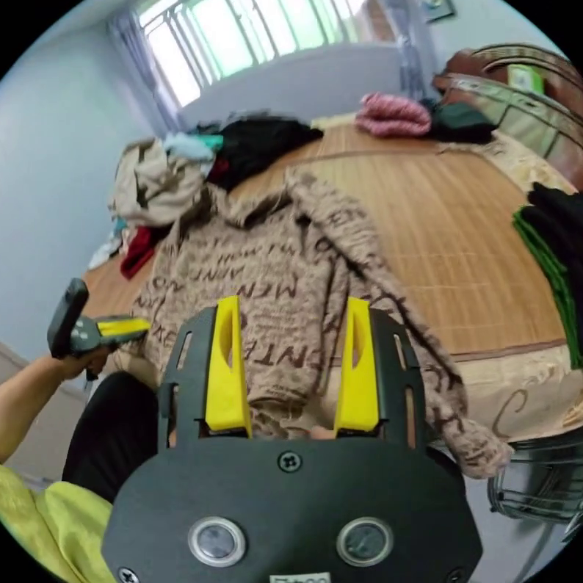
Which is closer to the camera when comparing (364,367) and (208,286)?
(364,367)

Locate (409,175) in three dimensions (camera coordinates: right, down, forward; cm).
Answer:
(30.7, -31.1, 44.4)

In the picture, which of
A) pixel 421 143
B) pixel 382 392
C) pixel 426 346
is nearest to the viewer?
pixel 382 392

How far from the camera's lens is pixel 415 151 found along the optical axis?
533mm

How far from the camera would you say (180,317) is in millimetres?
365

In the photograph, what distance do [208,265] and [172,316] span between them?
13.7 cm

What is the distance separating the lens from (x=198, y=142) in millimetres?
666

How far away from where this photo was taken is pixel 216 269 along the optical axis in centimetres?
41.8

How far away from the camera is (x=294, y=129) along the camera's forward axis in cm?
81.9

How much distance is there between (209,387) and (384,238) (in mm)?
339

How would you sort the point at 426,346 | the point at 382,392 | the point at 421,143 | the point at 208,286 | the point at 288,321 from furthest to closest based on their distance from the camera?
1. the point at 421,143
2. the point at 208,286
3. the point at 288,321
4. the point at 426,346
5. the point at 382,392

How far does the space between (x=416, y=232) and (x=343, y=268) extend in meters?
0.152

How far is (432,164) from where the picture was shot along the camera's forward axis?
0.462 meters

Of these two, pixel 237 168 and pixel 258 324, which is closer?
pixel 258 324

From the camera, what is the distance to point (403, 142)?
60.6 cm

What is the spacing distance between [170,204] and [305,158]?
53.7 cm

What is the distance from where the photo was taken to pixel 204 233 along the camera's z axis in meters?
0.544

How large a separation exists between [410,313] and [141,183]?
974mm

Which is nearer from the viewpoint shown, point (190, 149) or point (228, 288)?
point (228, 288)

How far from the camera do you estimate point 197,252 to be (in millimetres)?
493

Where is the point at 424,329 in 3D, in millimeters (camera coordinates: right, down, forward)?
(153, 41, 203)

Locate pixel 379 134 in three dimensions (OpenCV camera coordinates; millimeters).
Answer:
(357, -651, 668)

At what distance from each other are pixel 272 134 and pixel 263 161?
16.4 centimetres
